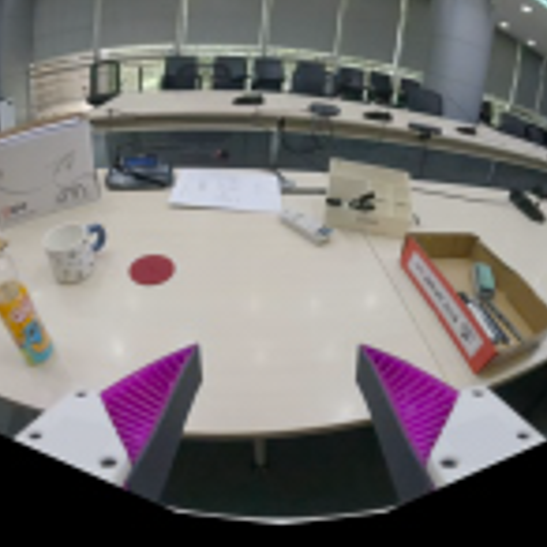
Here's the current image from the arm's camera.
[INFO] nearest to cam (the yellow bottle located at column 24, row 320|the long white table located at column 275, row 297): the yellow bottle
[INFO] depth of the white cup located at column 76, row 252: 20 inches
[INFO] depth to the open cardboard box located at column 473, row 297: 24 inches
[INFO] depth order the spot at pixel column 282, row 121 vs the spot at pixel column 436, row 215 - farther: the spot at pixel column 282, row 121
